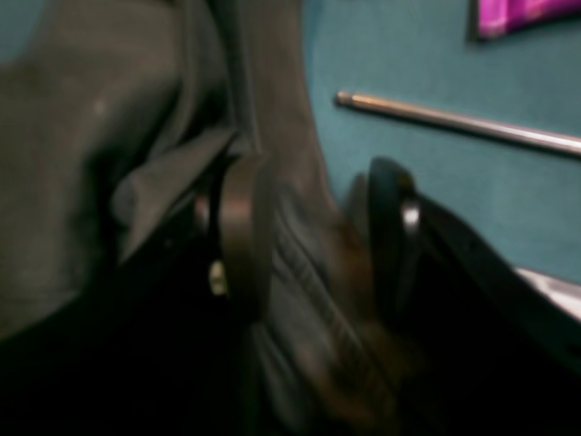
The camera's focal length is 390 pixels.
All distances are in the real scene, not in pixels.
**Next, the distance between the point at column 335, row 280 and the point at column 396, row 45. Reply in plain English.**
Estimated: 7.3 cm.

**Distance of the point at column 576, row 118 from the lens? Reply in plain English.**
Roughly 10.2 cm.

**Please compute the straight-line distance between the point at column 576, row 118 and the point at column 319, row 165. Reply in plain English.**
approx 7.4 cm

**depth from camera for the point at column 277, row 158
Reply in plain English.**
Its depth is about 11.5 cm.

